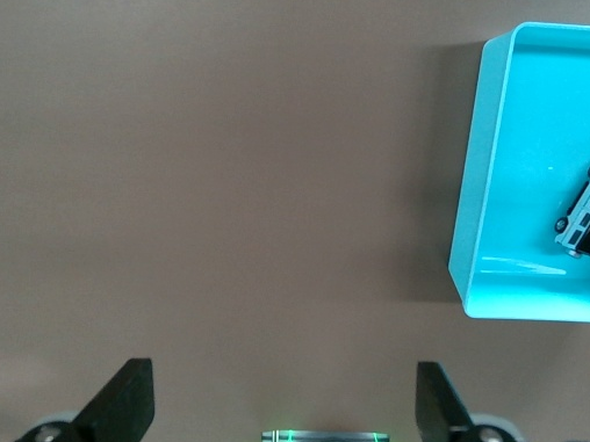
Where along the depth axis is the bin at (474, 219), counting from the camera? In centimeters, please. A rough figure will do.
Answer:
around 48 cm
camera to the point at (412, 330) distance pls
In centimeters, please. A rough figure will do.
Answer:
around 64 cm
What is the depth value of the point at (319, 117)? In centimeters, please. A rough figure will do.
Answer:
around 54 cm
is the point at (506, 343) closer than 120 cm to the camera
Write 1 for yes and 0 for no.
Answer:
1
How far away from the viewer does the point at (383, 19) sit? In centimeters, please. A rough figure will do.
Answer:
around 51 cm
Is the gap between the camera and the point at (100, 21) smaller than 20 cm? Write 1 for yes and 0 for no.
Answer:
0
